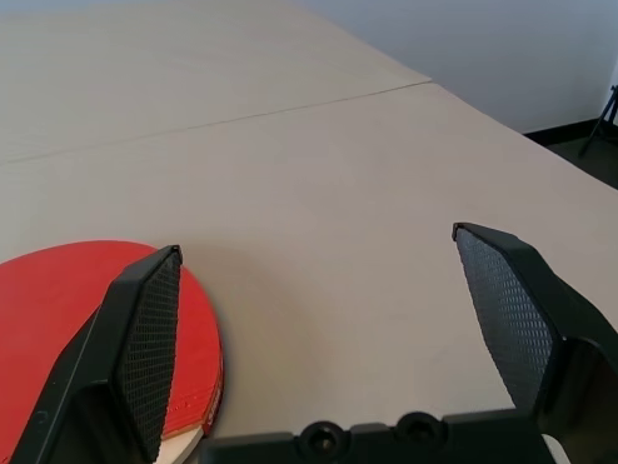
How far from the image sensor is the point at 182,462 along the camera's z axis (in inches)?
7.75

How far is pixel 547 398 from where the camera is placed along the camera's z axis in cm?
8.9

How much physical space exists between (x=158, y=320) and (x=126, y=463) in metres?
0.030

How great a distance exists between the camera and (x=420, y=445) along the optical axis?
0.204 ft

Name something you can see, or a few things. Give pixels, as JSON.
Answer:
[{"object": "paddle", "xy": [29, 350]}]

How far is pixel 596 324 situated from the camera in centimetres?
8.4

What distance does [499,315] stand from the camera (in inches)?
4.26

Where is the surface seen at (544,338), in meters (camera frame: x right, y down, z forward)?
(0.042, 0.019, 0.087)

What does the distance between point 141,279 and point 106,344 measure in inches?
0.78

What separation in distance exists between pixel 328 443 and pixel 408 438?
0.035 feet

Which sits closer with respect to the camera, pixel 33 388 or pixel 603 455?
pixel 603 455

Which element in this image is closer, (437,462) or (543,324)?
(437,462)

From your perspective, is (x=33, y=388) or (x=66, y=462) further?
(x=33, y=388)

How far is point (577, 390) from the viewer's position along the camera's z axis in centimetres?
8.6

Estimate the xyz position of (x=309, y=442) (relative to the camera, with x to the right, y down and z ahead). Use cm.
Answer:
(0.0, 2.8, 6.5)

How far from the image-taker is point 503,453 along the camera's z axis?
0.060 meters

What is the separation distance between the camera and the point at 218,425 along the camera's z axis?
210 millimetres

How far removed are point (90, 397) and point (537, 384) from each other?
0.079 meters
